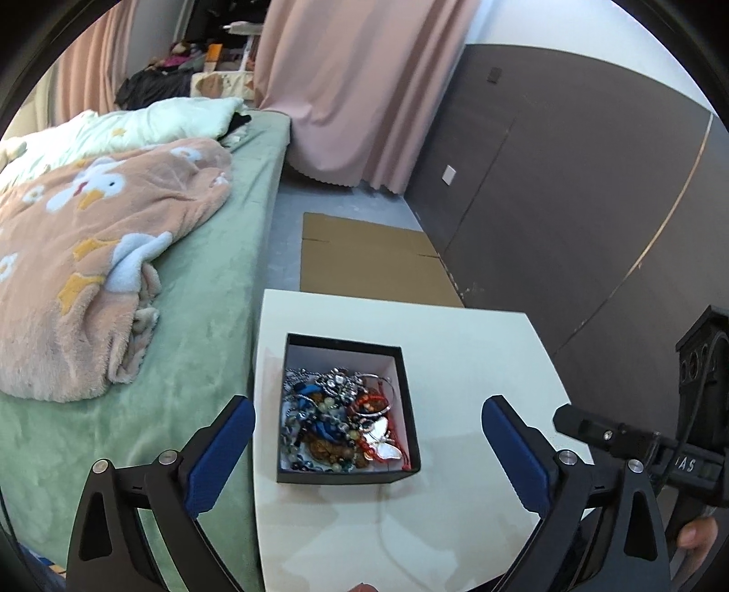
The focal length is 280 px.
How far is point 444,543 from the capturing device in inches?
7.35

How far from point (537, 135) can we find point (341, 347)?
1.034 meters

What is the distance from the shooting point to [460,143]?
114.5 centimetres

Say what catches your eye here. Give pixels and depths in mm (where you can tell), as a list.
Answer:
- white table (465, 346): 361 mm
- black box (349, 476): 173 mm
- peach blanket (91, 255)
- bed (201, 292): 294 mm
- dark wall (570, 191): 626 mm

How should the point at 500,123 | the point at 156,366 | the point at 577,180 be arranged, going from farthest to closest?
the point at 500,123
the point at 577,180
the point at 156,366

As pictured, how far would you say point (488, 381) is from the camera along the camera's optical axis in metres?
0.333

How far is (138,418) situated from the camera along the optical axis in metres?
0.179

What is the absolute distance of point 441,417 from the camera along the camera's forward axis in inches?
11.07

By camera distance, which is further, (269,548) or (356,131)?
(356,131)

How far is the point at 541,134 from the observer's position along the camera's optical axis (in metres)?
0.690

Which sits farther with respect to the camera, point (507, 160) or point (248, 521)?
point (507, 160)

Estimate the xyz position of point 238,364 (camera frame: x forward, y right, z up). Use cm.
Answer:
(26.1, -13.0, -4.8)

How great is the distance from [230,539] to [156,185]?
1.588ft

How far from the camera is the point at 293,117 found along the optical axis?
108.3 cm

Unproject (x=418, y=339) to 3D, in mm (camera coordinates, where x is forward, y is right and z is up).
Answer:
(346, 65, -29)

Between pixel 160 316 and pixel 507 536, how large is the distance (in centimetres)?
44.3

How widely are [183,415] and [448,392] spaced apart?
0.277 metres

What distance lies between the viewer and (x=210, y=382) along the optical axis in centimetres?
23.2
